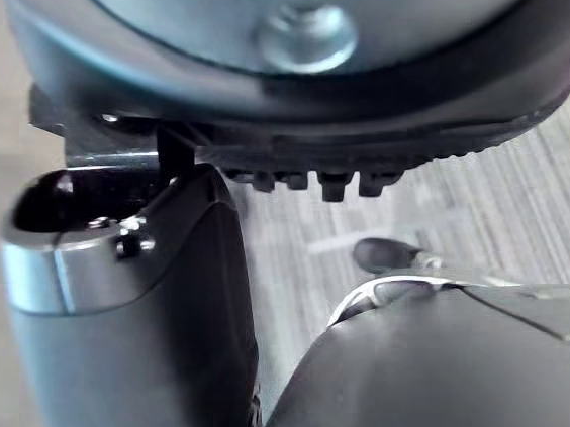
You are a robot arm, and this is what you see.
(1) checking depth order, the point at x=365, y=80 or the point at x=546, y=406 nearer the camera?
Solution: The point at x=365, y=80
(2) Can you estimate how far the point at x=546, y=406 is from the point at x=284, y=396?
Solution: 81 millimeters
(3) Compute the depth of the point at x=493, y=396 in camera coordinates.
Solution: 92 millimeters
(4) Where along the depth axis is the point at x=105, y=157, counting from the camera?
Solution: 55 millimeters
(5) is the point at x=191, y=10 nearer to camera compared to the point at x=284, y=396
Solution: Yes
